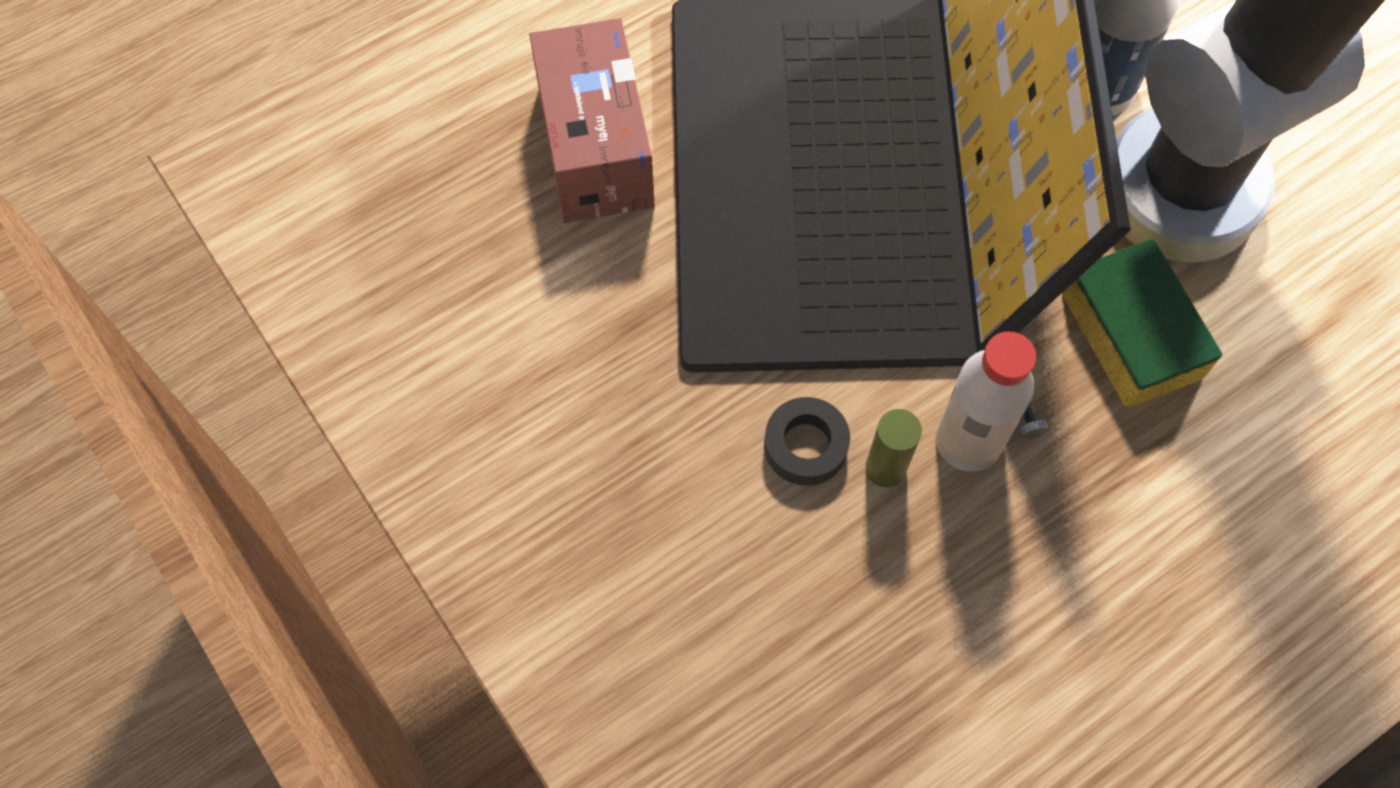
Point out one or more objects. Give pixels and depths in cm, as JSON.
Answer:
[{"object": "bolt", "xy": [1032, 425], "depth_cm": 97.8}]

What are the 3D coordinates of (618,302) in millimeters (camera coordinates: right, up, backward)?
(-58, 65, -1033)

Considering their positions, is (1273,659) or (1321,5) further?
(1273,659)

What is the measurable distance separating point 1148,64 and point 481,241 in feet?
1.559

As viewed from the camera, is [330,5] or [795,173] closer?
[795,173]

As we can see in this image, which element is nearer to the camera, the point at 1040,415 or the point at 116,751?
the point at 1040,415

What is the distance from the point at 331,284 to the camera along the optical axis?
1.038 m

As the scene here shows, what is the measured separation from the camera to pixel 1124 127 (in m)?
1.054

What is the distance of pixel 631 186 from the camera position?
1029 millimetres

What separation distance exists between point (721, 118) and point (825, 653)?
0.405 m

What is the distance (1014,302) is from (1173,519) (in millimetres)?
183

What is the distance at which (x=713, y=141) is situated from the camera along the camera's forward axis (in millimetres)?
1071

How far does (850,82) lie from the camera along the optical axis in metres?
1.091

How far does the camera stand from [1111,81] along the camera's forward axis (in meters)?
1.051

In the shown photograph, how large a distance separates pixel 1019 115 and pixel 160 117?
1283mm

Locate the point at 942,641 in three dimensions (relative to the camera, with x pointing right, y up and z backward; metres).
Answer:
(0.157, -0.161, -0.939)

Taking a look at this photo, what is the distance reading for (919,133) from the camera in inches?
42.27

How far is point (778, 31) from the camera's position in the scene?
1.110 metres
